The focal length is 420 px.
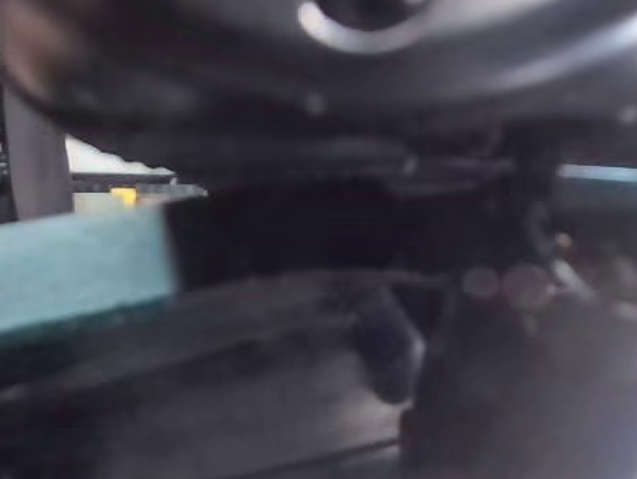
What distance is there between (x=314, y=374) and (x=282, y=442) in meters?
0.014

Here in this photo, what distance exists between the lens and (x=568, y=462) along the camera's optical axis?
0.195 ft

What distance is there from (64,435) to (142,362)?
0.061ft

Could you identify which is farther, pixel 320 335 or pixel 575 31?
pixel 320 335

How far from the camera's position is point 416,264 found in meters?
0.061

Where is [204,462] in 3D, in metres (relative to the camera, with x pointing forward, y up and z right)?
(0.069, -0.038, -0.019)

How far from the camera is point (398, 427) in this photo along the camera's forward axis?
6.8 centimetres

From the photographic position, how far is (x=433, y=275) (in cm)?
6.1

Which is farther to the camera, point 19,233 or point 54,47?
point 19,233

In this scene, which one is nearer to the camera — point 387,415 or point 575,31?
point 575,31

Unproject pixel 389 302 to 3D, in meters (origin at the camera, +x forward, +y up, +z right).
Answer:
(0.063, -0.010, 0.011)

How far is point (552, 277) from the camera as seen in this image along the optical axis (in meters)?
0.055

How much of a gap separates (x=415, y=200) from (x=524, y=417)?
37 mm

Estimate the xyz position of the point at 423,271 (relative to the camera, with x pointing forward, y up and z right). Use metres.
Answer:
(0.061, -0.005, 0.015)

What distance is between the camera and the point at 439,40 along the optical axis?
4.5 centimetres

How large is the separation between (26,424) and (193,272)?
1.45 inches

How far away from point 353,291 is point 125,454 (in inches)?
1.83

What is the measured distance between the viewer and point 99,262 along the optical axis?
0.204 feet

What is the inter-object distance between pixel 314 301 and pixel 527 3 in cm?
4.2

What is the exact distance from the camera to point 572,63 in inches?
1.74

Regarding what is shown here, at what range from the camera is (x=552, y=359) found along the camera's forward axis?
0.056 m
